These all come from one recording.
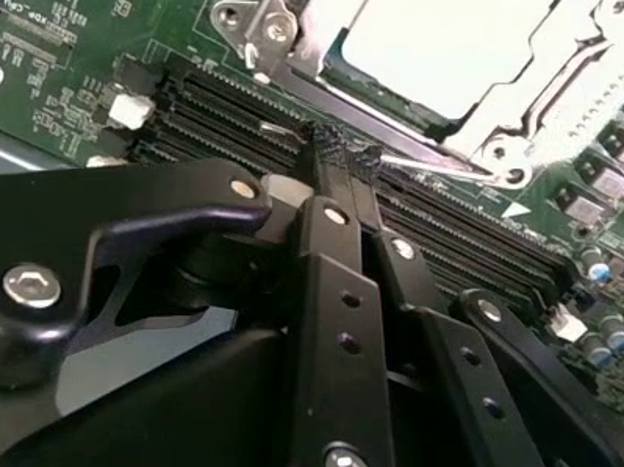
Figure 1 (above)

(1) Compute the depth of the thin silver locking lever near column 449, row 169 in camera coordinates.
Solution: 7.2 inches
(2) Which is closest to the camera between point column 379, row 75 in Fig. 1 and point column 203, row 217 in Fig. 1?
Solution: Point column 203, row 217 in Fig. 1
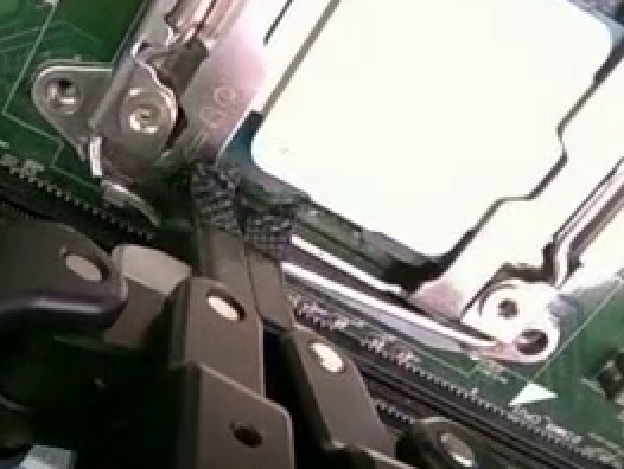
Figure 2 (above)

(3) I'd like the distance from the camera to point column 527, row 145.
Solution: 6.0 inches
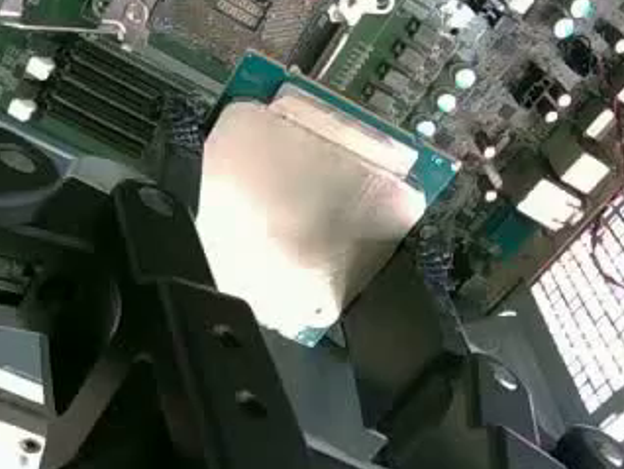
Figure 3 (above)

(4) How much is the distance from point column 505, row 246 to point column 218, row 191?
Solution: 9.8 inches
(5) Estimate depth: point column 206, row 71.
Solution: 12.6 inches
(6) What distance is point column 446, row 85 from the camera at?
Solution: 13.0 inches
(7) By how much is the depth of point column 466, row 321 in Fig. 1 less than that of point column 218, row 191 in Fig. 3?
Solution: 1.2 inches
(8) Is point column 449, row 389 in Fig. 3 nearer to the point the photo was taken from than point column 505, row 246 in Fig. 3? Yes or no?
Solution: Yes
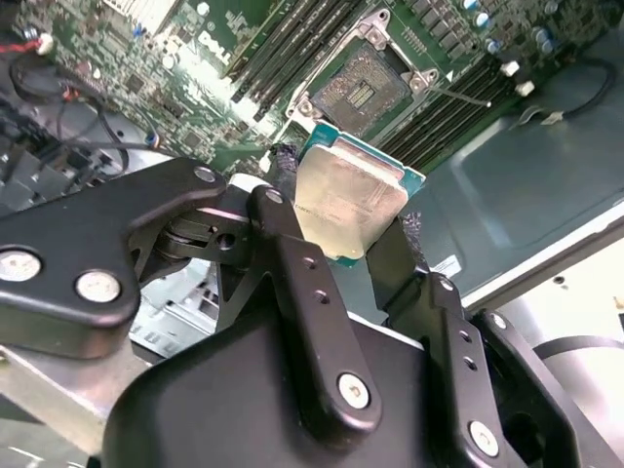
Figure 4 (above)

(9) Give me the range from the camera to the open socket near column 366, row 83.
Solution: 11.3 inches
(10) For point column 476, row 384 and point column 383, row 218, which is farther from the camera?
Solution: Point column 383, row 218
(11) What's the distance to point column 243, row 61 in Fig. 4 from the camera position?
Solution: 10.7 inches
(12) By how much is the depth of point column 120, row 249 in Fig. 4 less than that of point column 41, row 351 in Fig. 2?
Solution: 1.2 inches
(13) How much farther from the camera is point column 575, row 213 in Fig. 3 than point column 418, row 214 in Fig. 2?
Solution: 7.2 inches
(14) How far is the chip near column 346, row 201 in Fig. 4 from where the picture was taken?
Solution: 5.7 inches
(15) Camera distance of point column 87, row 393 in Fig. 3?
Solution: 3.7 inches
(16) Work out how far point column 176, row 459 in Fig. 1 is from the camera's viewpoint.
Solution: 2.5 inches
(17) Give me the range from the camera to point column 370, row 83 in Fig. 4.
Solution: 11.3 inches
